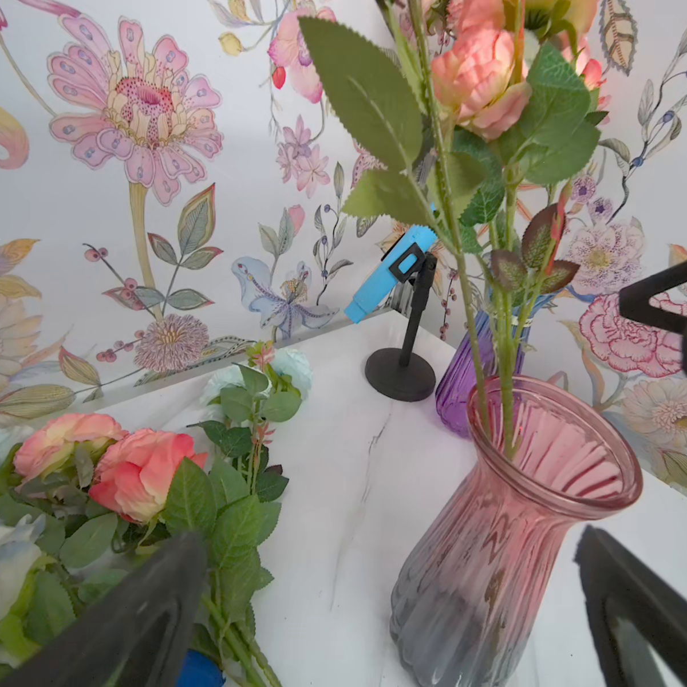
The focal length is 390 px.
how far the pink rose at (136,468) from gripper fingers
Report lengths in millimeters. 275
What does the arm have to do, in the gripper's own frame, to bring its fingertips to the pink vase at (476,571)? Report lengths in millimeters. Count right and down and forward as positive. +52, +142, +89
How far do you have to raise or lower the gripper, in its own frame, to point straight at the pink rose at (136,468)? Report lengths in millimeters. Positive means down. +125
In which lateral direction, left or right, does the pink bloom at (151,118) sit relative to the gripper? left
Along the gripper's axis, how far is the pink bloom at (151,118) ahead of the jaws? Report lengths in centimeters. 36.6
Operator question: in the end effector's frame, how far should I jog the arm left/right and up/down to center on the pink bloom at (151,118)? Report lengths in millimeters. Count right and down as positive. -236, -95
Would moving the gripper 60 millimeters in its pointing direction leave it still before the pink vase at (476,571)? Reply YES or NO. YES
